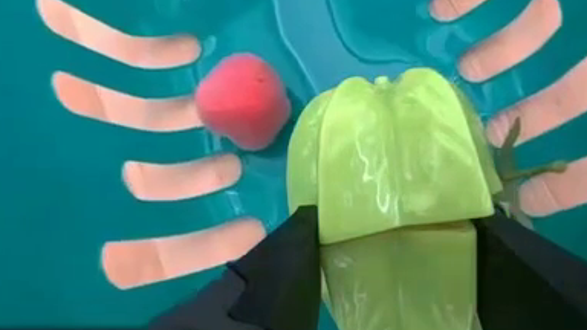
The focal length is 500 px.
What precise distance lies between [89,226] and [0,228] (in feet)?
0.093

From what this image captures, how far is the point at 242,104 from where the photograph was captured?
6.64 inches

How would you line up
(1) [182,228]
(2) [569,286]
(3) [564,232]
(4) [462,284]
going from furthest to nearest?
1. (1) [182,228]
2. (3) [564,232]
3. (4) [462,284]
4. (2) [569,286]

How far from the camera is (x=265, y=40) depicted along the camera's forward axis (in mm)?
197

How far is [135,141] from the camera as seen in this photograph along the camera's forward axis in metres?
0.171

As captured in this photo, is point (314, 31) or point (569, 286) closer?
point (569, 286)

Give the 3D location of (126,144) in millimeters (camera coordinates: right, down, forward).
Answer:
(-54, -7, 166)

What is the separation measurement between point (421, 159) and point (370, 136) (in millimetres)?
11

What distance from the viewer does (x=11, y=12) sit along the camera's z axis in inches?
5.49

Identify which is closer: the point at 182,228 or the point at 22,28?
the point at 22,28

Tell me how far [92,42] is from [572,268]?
15.7 cm

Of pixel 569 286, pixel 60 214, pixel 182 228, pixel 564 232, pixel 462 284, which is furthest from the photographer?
pixel 182 228

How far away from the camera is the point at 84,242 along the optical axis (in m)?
0.135

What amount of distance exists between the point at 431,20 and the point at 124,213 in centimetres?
12.5

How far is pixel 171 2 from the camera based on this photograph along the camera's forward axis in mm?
197

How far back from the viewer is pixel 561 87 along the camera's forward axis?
14.5cm

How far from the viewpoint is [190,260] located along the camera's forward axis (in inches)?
6.67

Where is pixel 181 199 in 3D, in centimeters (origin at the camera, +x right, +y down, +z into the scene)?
(-3.9, 1.2, 17.9)

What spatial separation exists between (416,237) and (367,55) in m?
0.108

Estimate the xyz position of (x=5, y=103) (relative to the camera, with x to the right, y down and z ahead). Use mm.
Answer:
(-70, -15, 127)

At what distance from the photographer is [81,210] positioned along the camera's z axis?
139 millimetres

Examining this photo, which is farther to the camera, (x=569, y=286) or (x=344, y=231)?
(x=344, y=231)

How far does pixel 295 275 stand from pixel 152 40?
0.477 ft
